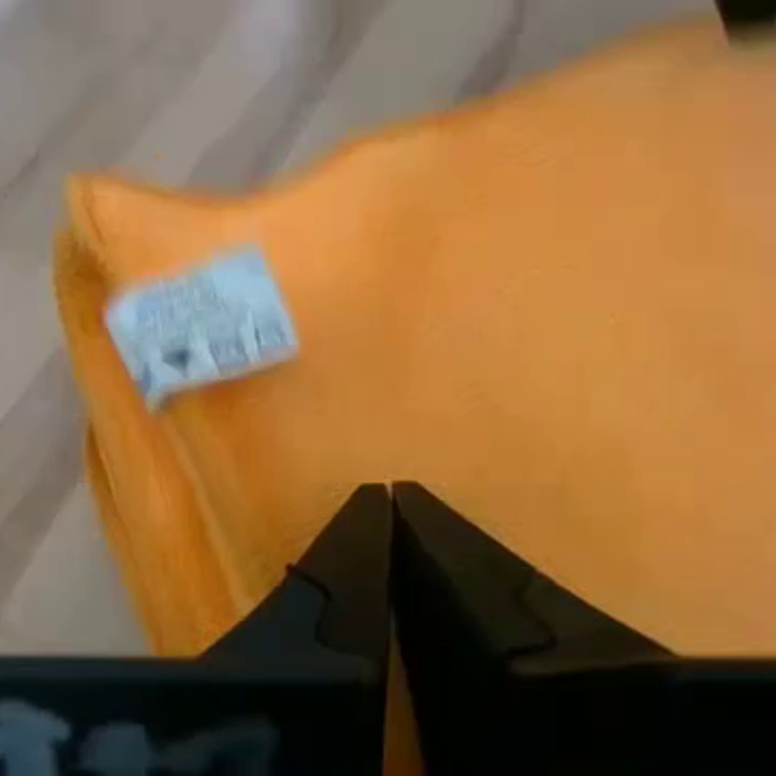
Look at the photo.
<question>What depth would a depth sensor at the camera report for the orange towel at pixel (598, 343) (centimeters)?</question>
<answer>It's about 13.5 centimeters away.</answer>
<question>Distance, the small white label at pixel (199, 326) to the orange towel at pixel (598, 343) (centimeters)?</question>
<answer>Around 7.6 centimeters.</answer>
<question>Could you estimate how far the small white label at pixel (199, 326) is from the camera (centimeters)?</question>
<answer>I'd say 12.2 centimeters.</answer>
